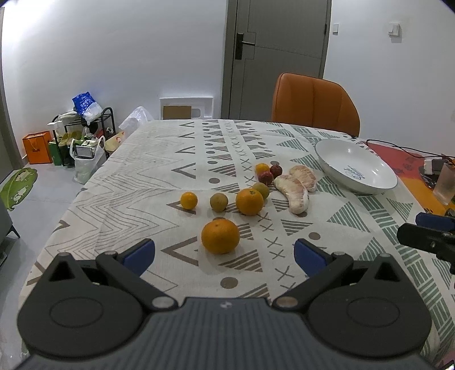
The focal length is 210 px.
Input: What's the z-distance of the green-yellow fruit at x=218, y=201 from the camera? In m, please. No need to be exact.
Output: Approximately 0.29m.
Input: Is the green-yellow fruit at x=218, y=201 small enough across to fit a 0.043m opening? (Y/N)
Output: Y.
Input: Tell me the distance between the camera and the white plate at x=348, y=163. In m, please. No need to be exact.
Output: Approximately 0.45m.
